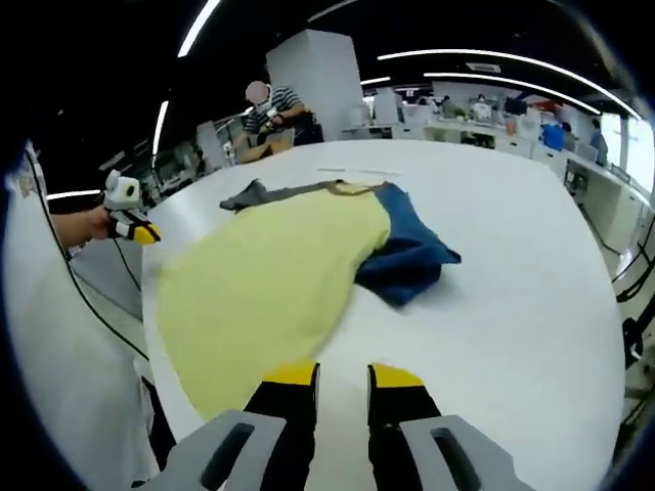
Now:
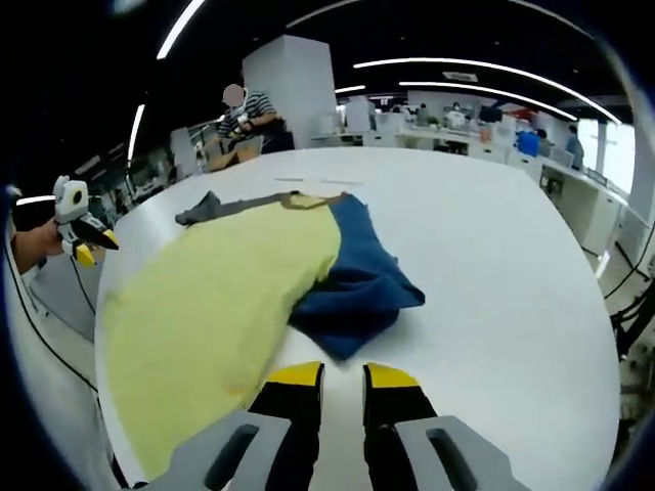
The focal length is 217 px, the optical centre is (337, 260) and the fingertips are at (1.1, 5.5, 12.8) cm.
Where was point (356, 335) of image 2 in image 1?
[411, 287]
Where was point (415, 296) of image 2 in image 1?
[453, 256]
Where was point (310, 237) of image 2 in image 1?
[362, 217]
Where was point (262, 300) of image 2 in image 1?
[326, 267]
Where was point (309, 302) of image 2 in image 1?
[371, 263]
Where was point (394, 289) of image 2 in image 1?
[438, 251]
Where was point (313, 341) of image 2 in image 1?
[376, 294]
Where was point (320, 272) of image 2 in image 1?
[378, 242]
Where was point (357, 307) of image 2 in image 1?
[412, 265]
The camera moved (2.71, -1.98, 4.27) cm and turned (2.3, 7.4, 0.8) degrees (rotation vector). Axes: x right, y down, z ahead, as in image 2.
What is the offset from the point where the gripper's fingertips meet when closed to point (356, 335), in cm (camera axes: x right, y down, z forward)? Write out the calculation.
In image 1: (411, 287)
Lens distortion: small
With the camera's turn undone = (411, 287) rotated by (-2.3, -7.4, -0.8) degrees = (382, 294)
Disparity in y = 294 - 335 = -41 px
Pixels from centre = 294 - 260 = 34 px
Depth = (focal length * move down - pixels from centre * move ahead) / disparity = (217 * (-1.98) - 34 * 4.27) / (-41) = (-429.66 - 145.18) / (-41) = -574.84 / (-41) = 14.0 cm
Right of the camera ~ 1.3 cm
Down from the camera ~ 5.1 cm
Offset = (right, down, depth) - fingertips = (1.3, 5.1, 14.0) - (1.1, 5.5, 12.8) = (0.2, -0.4, 1.2) cm
Between the fingers? maybe
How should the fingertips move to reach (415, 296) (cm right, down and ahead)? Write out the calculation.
In image 1: (453, 256)
Lens distortion: small
With the camera's turn undone = (453, 256) rotated by (-2.3, -7.4, -0.8) degrees = (419, 263)
Disparity in y = 263 - 296 = -33 px
Pixels from centre = 263 - 260 = 3 px
Depth = (focal length * move down - pixels from centre * move ahead) / disparity = (217 * (-1.98) - 3 * 4.27) / (-33) = (-429.66 - 12.81) / (-33) = -442.47 / (-33) = 13.4 cm
Right of the camera ~ 5.1 cm
Down from the camera ~ 2.3 cm
Offset = (right, down, depth) - fingertips = (5.1, 2.3, 13.4) - (1.1, 5.5, 12.8) = (4.0, -3.2, 0.6) cm
Between the fingers? no
